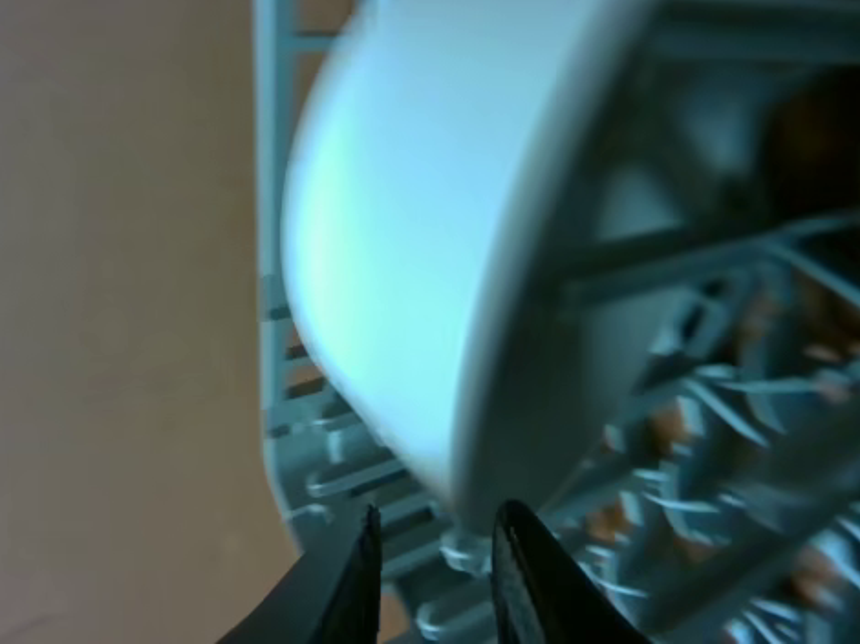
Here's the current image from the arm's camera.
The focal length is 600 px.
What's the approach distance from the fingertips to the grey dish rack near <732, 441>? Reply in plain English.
Looking down the gripper's axis, the fingertips are behind the grey dish rack near <732, 441> by 7.8cm.
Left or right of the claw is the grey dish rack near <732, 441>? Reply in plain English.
Relative to my fingers, the grey dish rack near <732, 441> is on my right.
